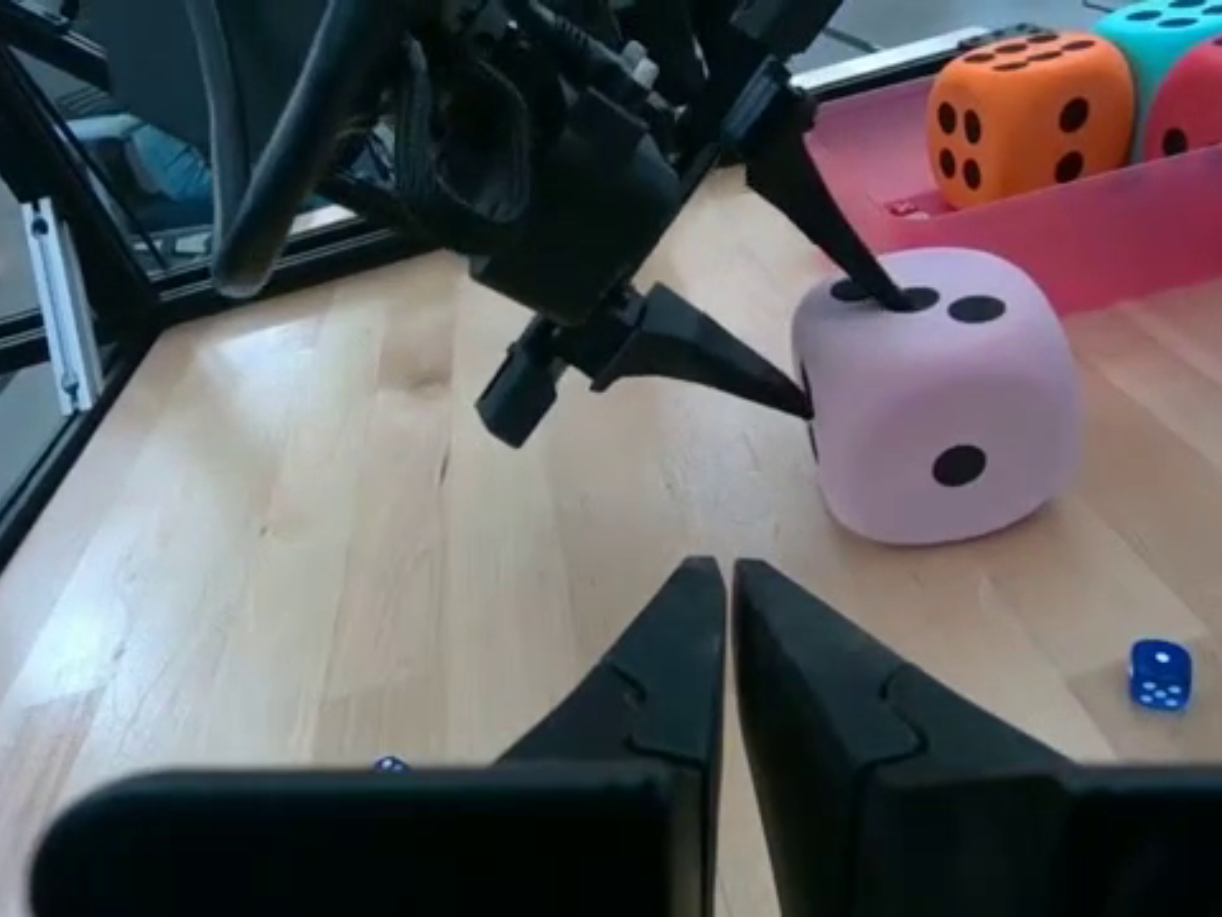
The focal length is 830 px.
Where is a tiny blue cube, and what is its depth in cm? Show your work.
Location: (1159, 661)
Endpoints: (1159, 640), (1159, 709)
Apparent span = 709 - 640 = 69 px
Physical span ≈ 1.9 cm
Distance = focal length × physical span / apparent span = 830 × 1.9 / 69 = 22.9 cm
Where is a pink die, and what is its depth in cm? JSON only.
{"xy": [945, 380], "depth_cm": 25.2}
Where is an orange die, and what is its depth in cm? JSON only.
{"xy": [1034, 92], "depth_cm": 40.6}
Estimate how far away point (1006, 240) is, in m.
0.35
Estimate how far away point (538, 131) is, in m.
0.20
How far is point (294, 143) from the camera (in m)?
0.17
